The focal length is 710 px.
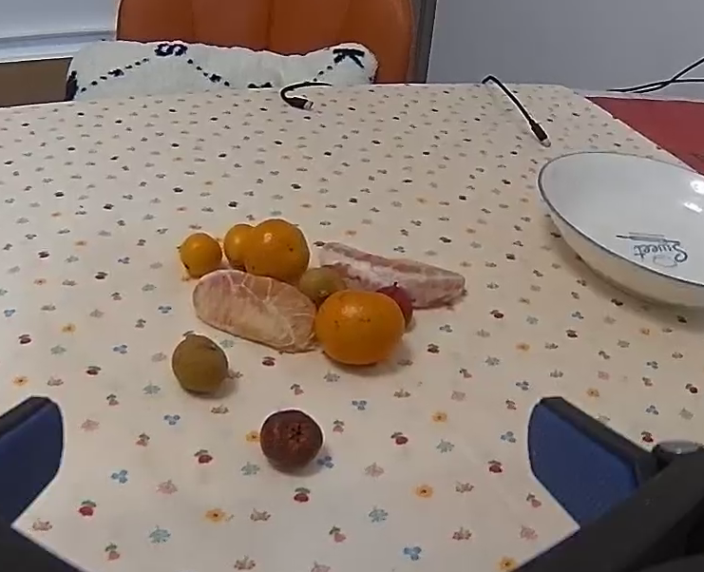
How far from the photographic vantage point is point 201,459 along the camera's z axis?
301mm

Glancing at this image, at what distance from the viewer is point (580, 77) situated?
59.17 inches

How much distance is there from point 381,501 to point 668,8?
127.2 cm

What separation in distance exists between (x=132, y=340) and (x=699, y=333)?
1.145ft

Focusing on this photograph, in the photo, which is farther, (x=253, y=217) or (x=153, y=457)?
(x=253, y=217)

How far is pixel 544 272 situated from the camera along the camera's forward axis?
46.8 cm

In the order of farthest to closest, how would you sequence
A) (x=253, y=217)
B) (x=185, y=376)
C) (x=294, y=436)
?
1. (x=253, y=217)
2. (x=185, y=376)
3. (x=294, y=436)

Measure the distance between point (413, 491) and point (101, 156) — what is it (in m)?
0.40

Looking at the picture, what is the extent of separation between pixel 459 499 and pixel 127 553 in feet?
0.46

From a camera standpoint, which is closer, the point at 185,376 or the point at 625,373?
the point at 185,376

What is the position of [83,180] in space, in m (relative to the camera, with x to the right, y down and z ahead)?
(-0.207, -0.080, 0.514)

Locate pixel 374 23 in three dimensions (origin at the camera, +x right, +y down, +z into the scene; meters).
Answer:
(0.040, -0.412, 1.062)

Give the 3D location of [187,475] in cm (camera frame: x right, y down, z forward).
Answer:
(-7.0, 8.3, 29.2)

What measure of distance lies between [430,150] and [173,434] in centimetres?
39.8

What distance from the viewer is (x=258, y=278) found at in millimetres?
387

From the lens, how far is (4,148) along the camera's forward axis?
0.55 meters

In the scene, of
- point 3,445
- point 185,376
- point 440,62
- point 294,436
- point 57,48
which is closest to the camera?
point 3,445

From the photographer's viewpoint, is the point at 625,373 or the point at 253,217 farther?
the point at 253,217

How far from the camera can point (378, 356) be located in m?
0.36

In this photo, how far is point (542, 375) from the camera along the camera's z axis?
374 mm

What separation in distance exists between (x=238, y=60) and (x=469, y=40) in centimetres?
105.2

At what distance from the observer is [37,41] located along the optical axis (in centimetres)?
166.4

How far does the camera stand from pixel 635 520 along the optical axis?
0.08 meters
